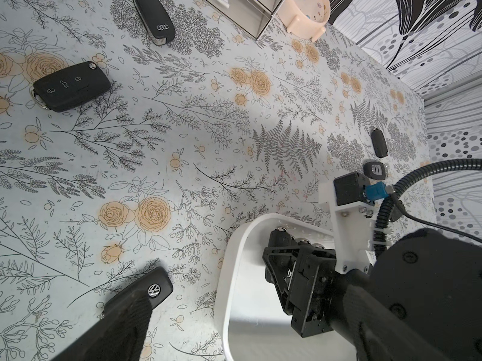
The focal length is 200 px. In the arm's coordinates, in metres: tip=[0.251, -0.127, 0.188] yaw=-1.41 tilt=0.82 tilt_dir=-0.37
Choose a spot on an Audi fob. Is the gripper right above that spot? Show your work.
Audi fob: pixel (161, 32)
Going straight down, the gripper lands at: (174, 254)
Gap right in the image ≈ -0.040 m
Gap up in the image ≈ 0.266 m
Image right, in the arm's axes = (cos(yaw), sin(yaw)) = (cos(-1.41), sin(-1.41)) = (0.160, -0.987)
Image up, in the arm's axes = (-sin(yaw), cos(yaw)) = (0.987, 0.160)
Move = gap right × image right + gap up × image up = -0.040 × (0.160, -0.987) + 0.266 × (0.987, 0.160) = (0.256, 0.082) m
New position = tip + move = (0.251, -0.127) + (0.256, 0.082) = (0.507, -0.045) m
Distance to move = √(0.256² + 0.082²) = 0.269 m
Lined up (within 0.02 m)? 0.269 ≥ 0.02, so no
